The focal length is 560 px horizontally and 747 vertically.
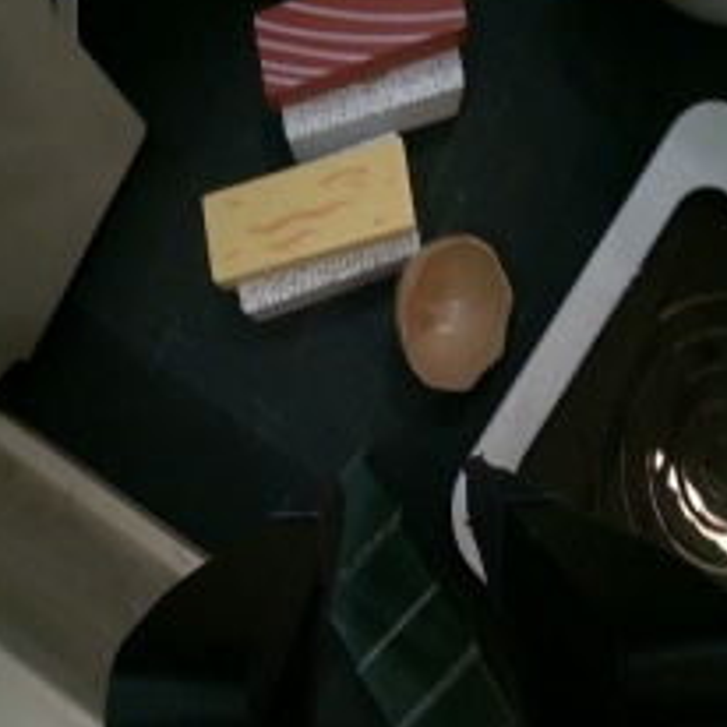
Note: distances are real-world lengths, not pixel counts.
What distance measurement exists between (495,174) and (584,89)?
4.2 centimetres

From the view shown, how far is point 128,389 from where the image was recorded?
8.86 inches

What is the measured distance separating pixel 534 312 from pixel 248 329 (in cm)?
11.2

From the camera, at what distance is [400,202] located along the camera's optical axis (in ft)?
0.643

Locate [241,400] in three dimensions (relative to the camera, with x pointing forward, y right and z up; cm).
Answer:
(22.2, -4.8, -1.1)

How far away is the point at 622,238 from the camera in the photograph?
0.640 feet

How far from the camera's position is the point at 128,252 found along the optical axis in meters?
0.228

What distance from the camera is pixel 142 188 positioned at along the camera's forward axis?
230 mm

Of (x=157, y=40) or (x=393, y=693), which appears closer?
(x=393, y=693)

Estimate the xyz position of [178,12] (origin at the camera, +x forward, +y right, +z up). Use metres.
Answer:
(0.233, -0.076, 0.108)

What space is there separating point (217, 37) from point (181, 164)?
0.136 feet

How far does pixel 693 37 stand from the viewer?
214 mm

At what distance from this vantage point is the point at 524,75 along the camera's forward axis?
0.218 metres

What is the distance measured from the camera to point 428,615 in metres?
0.174

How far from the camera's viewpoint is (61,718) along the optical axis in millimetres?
139

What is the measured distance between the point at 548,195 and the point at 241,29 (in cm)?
13.3

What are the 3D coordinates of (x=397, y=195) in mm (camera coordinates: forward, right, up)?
(196, 12, 44)

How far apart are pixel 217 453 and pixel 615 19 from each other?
0.663 feet

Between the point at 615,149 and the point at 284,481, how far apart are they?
16.1 cm
